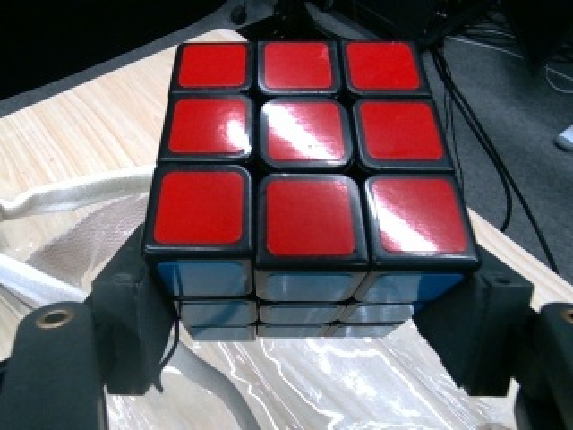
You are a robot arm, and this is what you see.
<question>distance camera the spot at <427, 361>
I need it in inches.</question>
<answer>12.6 in, roughly.</answer>
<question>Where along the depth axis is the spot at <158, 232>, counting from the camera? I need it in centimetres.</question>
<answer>About 6.6 cm from the camera.</answer>
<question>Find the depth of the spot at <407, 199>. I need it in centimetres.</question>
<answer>Depth: 7.4 cm.</answer>
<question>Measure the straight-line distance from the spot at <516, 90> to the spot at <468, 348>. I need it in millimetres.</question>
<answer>Roughly 1797 mm.</answer>
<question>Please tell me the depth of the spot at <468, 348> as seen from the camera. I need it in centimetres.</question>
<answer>7.3 cm from the camera.</answer>
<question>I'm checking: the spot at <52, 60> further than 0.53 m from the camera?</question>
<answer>yes</answer>
